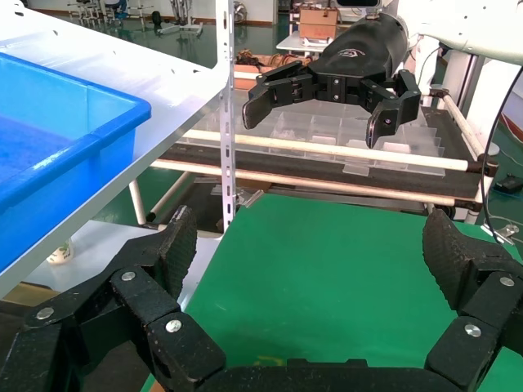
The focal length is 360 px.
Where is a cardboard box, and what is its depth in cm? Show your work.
Position in the image: (316, 20)
Edges: (299, 24), (337, 24)
Apparent size = 337 - 299 = 38 px
Physical size ≈ 33.2 cm
Distance from the camera = focal length * physical size / apparent size = 360 * 33.2 / 38 = 314.5 cm
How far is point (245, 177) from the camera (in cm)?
102.8
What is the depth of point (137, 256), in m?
0.118
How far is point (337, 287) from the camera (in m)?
0.665
